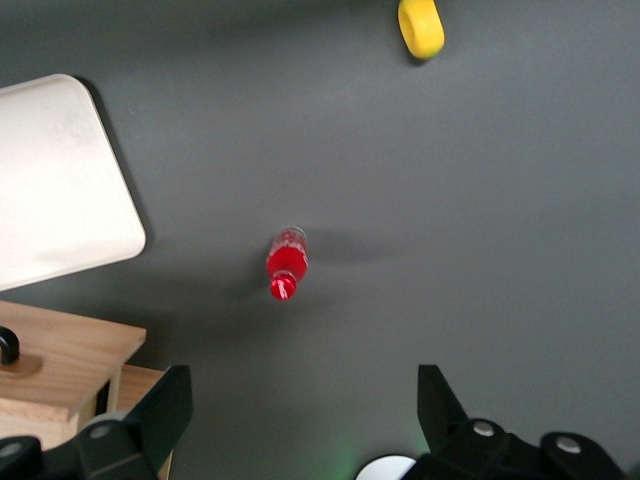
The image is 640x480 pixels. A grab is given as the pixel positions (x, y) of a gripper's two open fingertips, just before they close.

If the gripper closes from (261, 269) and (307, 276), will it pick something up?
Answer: Yes

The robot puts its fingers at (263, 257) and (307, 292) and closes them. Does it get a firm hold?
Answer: Yes

